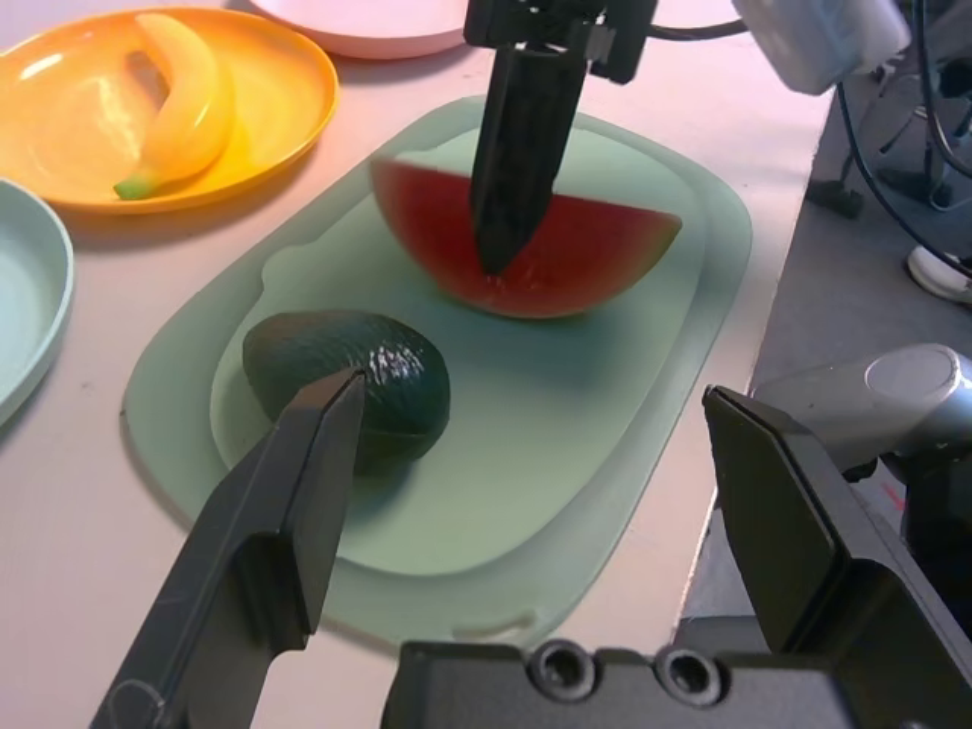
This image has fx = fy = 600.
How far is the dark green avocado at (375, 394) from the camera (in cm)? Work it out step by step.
Actual size ≈ 8.1 cm
Endpoints: (259, 322), (440, 435)
Size in the image = √((440 - 259)² + (435 - 322)²) = 213 px
Depth = focal length · actual size / size in the image = 600 · 8.1 / 213 = 22.8 cm
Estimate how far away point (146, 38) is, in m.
0.375
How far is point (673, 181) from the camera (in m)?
0.366
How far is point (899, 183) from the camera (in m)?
1.591
